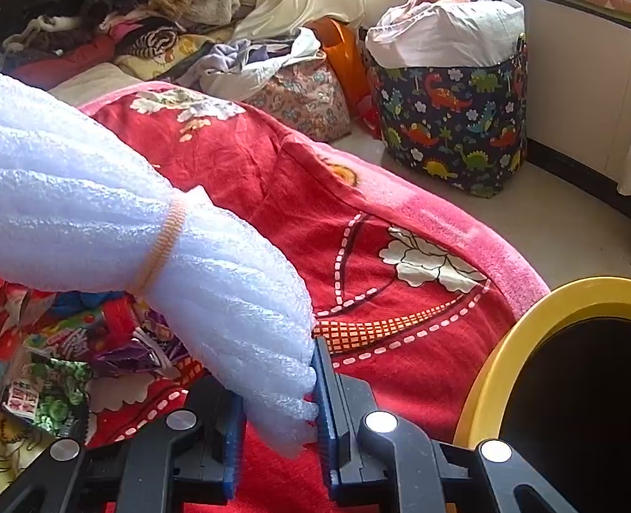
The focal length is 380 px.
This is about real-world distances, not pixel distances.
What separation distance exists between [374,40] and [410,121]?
281 millimetres

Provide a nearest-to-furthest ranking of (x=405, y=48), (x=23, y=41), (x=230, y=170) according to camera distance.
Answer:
(x=230, y=170)
(x=405, y=48)
(x=23, y=41)

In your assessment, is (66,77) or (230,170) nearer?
(230,170)

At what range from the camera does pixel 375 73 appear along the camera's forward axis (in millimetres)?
1140

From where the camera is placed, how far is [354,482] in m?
0.067

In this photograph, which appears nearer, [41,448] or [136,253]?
[136,253]

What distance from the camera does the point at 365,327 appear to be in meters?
0.235

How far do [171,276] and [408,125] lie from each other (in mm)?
1199

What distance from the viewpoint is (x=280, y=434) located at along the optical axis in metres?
0.089

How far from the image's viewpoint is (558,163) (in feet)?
3.922

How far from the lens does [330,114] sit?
143.4 centimetres

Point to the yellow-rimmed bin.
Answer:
(619, 405)

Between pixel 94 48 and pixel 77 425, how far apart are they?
5.502ft

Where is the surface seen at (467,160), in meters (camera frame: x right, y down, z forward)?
(0.471, -0.293, 1.085)

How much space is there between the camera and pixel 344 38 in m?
1.404

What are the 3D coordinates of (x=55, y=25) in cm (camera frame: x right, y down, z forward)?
(-108.0, -99.5, 111.1)

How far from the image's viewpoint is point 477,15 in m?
0.834
